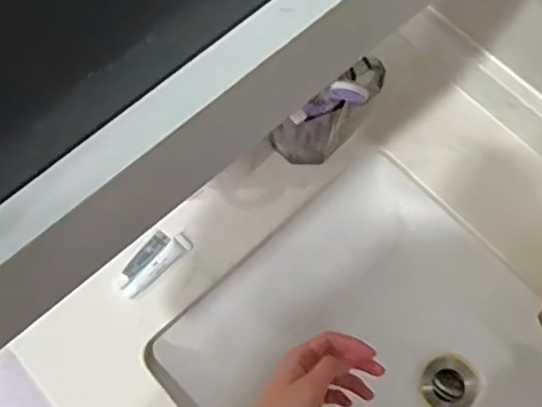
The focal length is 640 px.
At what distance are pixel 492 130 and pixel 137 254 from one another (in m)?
0.353

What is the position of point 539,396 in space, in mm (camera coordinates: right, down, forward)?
(280, 200, 667)

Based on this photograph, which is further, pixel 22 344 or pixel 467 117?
pixel 467 117

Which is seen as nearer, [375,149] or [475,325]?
[375,149]

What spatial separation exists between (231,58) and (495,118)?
456 mm

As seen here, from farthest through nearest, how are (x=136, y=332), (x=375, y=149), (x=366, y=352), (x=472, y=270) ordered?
(x=472, y=270) > (x=375, y=149) > (x=136, y=332) > (x=366, y=352)

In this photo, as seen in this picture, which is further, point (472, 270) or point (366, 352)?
point (472, 270)

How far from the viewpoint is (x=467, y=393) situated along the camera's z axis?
691 millimetres

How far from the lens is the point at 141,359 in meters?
0.565

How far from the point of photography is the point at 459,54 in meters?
0.597

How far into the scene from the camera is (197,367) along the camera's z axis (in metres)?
0.641

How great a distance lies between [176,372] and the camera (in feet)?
2.050

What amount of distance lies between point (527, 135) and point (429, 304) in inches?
8.66

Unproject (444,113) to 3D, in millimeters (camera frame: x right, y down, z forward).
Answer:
(166, -86, 611)

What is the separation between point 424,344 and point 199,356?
254mm

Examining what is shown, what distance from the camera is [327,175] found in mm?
617

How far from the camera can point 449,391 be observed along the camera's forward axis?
27.38 inches

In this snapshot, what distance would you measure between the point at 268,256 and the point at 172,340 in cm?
12.5

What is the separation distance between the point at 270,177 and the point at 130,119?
0.423m

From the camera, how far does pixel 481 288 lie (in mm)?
698

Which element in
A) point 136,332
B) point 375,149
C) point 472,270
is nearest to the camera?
point 136,332

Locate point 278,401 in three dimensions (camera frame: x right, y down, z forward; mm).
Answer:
(5, 147, 476)

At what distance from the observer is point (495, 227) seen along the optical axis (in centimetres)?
61.5
